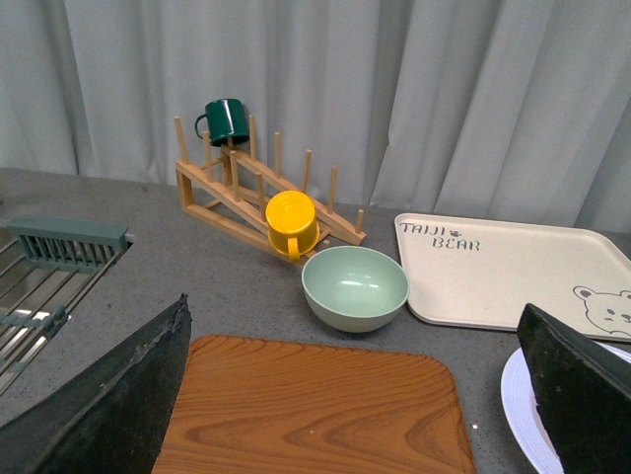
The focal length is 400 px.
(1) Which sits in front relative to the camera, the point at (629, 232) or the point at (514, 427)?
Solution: The point at (514, 427).
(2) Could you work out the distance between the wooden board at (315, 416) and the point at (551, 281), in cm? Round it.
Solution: 44cm.
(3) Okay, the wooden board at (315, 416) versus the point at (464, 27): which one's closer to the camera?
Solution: The wooden board at (315, 416).
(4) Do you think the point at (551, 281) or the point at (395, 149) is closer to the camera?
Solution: The point at (551, 281).
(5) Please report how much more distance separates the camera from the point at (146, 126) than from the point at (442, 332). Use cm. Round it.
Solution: 25cm.
